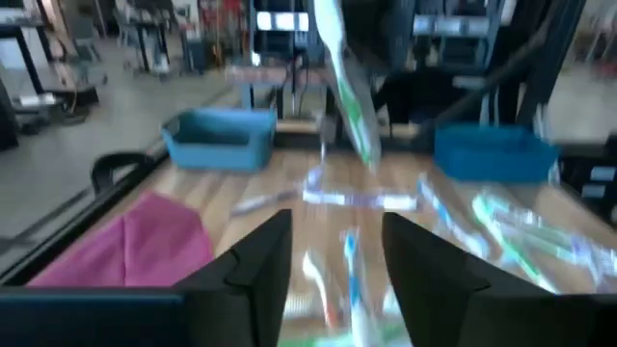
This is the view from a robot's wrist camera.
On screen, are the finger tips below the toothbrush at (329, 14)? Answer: Yes.
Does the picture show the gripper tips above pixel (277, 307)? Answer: Yes.
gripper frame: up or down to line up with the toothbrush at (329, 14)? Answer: In the tool frame, pointing straight at the toothbrush at (329, 14) requires the gripper to move up.
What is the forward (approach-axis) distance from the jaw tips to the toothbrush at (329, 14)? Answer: Along the tool axis, the toothbrush at (329, 14) sits beyond the tool tip by 0.093 meters.
